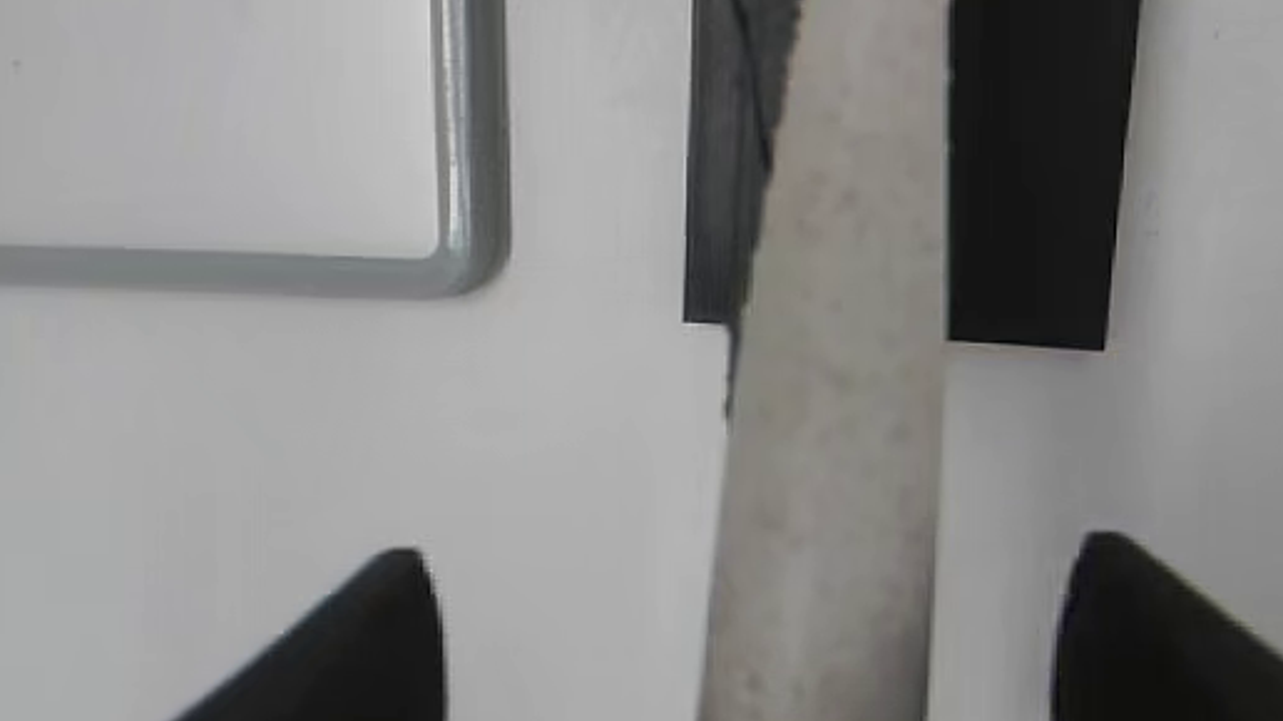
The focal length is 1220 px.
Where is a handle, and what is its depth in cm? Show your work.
Location: (836, 336)
Edge pixels: (730, 430), (941, 448)
Span in the image = √((941 − 730)² + (448 − 430)²) = 212 px
True span ≈ 1.6 cm
Distance from the camera = focal length × true span / span in the image = 1220 × 1.6 / 212 = 9.2 cm
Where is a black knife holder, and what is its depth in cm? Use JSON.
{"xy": [1048, 88], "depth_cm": 21.1}
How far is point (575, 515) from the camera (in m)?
0.243
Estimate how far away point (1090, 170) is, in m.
0.213
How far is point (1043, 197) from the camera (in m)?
0.215
